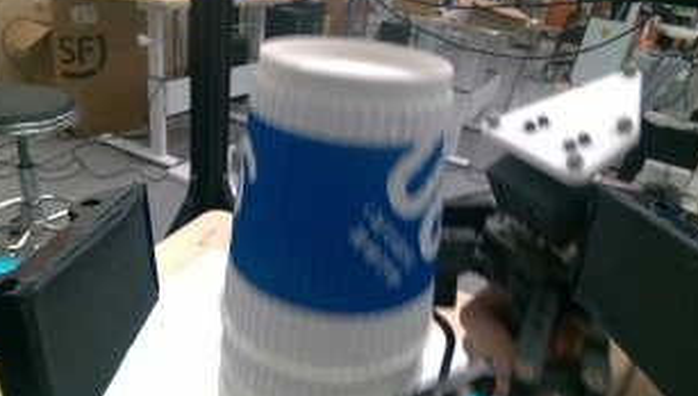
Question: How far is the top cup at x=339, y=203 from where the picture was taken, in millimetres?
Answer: 136

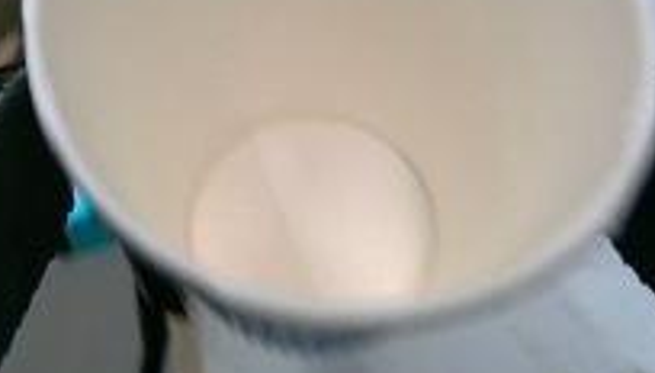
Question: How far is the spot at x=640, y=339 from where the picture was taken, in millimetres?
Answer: 304

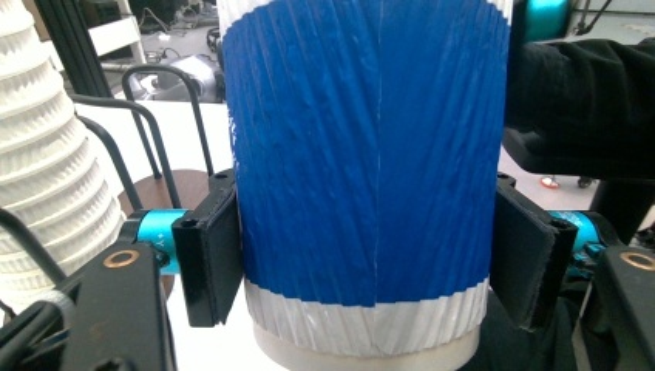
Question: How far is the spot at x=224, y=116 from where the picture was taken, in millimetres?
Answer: 516

